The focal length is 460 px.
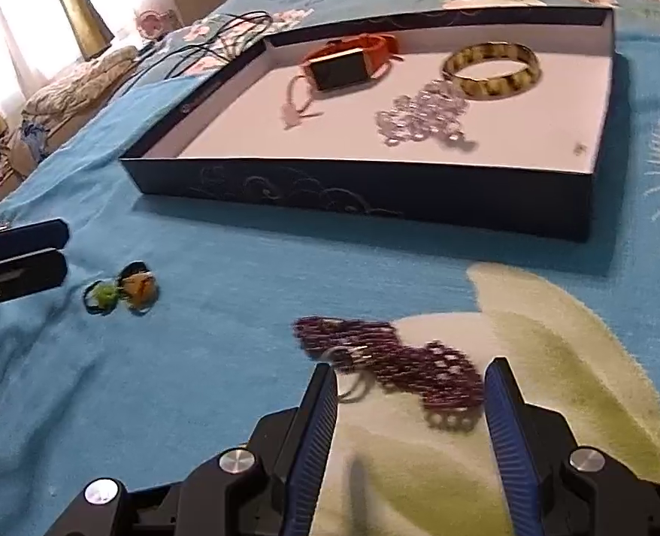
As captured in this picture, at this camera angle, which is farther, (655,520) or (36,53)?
(36,53)

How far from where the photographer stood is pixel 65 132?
6.269 ft

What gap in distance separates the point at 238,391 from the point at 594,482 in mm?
132

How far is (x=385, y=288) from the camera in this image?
6.94 inches

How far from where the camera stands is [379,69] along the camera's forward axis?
0.303m

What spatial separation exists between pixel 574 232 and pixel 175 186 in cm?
23.3

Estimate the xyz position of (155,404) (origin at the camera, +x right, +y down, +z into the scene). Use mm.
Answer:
(-75, 56, 180)

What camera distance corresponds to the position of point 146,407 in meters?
0.181

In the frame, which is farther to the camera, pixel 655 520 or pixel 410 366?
pixel 410 366

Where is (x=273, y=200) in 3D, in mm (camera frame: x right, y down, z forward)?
(-29, -35, 237)

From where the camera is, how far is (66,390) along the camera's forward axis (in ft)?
0.681

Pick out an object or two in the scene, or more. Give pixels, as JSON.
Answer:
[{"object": "purple bead bracelet", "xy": [420, 366]}]

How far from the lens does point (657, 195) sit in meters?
0.154

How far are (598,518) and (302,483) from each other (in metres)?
0.055

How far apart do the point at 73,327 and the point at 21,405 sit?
0.058 m

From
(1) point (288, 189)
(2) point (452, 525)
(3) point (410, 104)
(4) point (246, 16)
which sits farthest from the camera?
(4) point (246, 16)

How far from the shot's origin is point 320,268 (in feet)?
0.645

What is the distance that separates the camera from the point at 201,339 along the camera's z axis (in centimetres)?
19.5
